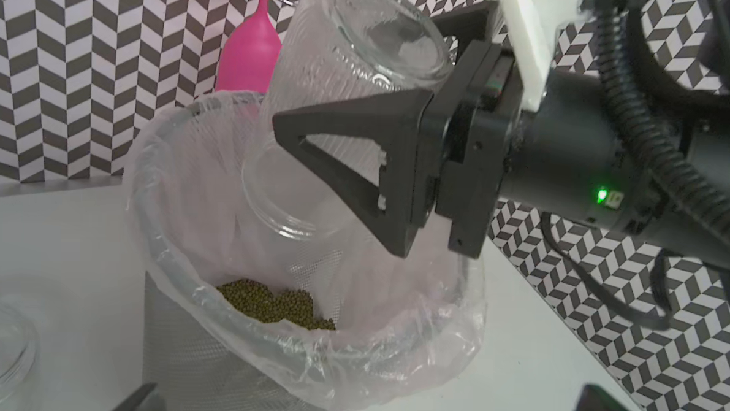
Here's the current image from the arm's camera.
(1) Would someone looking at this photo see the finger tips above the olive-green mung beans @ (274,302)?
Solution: no
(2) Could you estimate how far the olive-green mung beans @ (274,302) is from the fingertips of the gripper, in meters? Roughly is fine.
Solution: 0.36 meters
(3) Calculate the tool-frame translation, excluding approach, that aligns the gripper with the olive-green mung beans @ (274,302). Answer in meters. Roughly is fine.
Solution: left: 0.08 meters; down: 0.23 meters
